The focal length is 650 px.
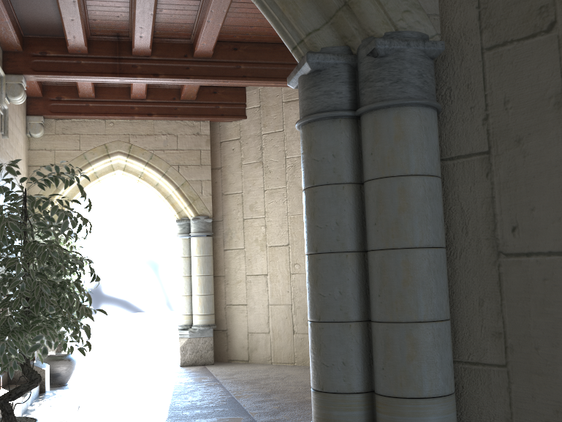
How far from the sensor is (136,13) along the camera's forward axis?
5211mm

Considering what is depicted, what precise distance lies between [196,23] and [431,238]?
4.38m

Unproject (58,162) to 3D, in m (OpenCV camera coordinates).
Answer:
(-2.60, -0.56, 7.45)

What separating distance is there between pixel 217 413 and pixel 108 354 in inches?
189

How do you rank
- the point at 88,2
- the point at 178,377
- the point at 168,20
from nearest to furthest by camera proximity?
the point at 88,2 → the point at 168,20 → the point at 178,377

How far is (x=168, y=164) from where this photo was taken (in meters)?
7.75

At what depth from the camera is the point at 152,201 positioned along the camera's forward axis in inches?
374

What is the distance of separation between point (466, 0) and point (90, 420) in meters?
3.88

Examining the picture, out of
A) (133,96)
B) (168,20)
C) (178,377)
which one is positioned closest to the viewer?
(168,20)

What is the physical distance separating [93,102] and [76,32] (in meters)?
2.01

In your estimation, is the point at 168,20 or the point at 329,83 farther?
the point at 168,20

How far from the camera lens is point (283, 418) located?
4.53 m

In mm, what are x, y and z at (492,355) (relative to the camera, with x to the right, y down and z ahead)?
(673, 458, 2082)

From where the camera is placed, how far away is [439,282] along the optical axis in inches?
81.8

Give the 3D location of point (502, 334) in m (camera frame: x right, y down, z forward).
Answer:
(0.70, 0.39, 2.06)

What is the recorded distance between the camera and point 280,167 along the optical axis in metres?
7.61

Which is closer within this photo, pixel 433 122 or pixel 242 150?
pixel 433 122

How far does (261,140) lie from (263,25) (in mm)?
1941

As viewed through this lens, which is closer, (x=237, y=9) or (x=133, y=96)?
(x=237, y=9)

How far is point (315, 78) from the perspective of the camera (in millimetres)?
2262

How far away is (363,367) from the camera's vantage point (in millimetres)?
2147

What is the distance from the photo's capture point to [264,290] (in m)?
7.60

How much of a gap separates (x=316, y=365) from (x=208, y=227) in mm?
5665
